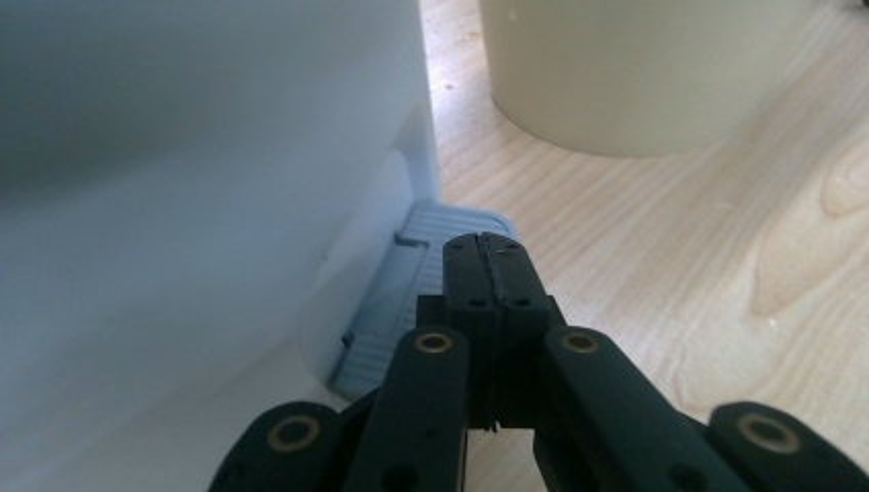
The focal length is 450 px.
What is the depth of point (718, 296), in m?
0.151
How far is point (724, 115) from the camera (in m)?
0.184
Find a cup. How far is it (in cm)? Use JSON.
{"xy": [632, 76], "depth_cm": 16.3}
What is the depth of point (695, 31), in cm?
14.6
